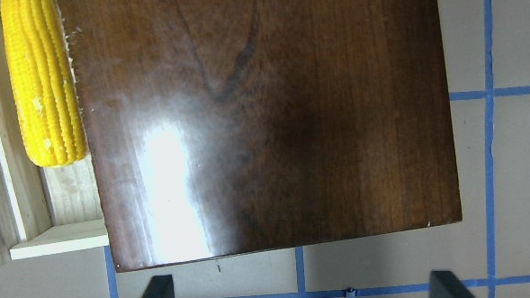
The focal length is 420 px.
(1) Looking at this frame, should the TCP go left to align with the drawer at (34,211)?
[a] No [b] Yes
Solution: [b]
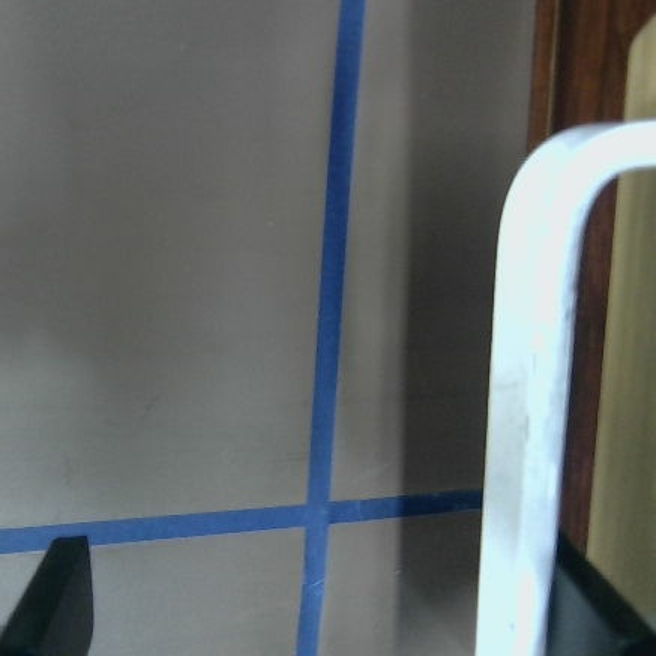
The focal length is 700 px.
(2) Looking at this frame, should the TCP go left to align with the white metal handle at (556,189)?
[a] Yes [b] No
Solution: [b]
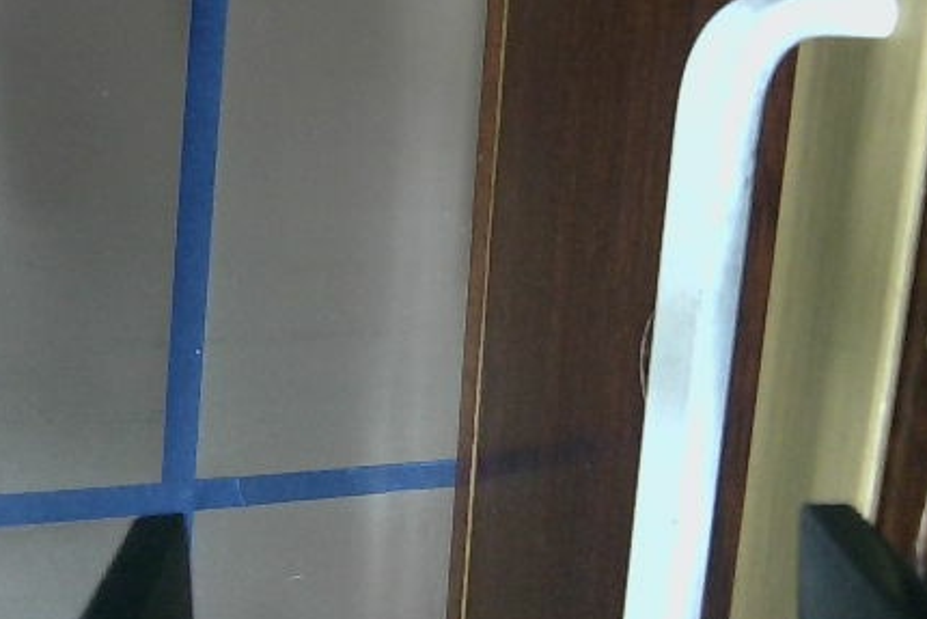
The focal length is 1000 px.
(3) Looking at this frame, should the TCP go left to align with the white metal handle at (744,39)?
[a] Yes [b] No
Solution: [b]
